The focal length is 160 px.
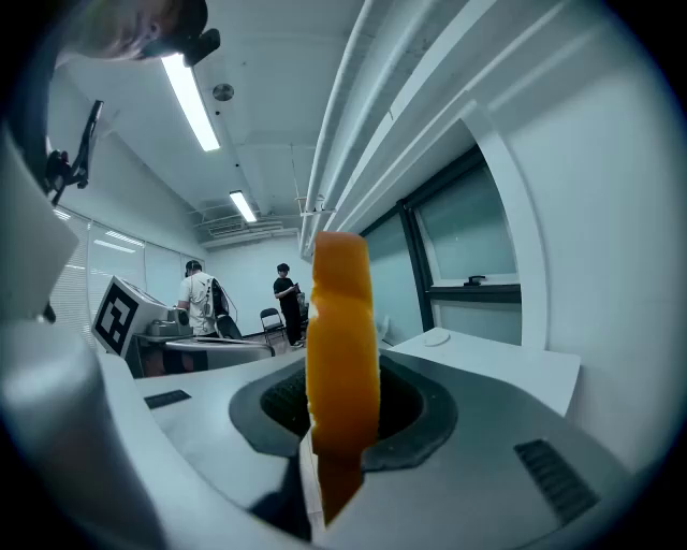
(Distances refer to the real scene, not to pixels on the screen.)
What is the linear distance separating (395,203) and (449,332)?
4.005 feet

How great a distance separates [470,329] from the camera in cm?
101.7

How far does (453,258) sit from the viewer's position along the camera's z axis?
107.9 centimetres

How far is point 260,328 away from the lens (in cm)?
411.0

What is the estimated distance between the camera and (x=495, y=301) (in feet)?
2.517

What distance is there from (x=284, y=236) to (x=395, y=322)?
3.874 m

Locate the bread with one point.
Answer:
(341, 355)

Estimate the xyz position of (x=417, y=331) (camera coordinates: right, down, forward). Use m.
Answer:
(0.793, 0.637, 1.649)

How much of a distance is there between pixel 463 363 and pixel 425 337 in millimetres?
334

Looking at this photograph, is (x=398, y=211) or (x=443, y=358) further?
(x=398, y=211)

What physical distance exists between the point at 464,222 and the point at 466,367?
0.900 meters

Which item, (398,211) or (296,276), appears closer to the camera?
(398,211)

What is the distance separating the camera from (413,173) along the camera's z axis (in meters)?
0.950

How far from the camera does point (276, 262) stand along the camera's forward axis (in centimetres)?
440.9

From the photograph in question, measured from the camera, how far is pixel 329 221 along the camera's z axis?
227.5 cm

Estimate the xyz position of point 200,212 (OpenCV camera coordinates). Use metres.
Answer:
(-3.420, -1.454, 2.950)

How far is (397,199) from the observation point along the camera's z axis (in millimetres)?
1364

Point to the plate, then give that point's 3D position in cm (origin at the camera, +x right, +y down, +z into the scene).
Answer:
(436,337), at (50.4, 35.4, 79.3)

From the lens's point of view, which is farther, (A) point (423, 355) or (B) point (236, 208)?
(B) point (236, 208)
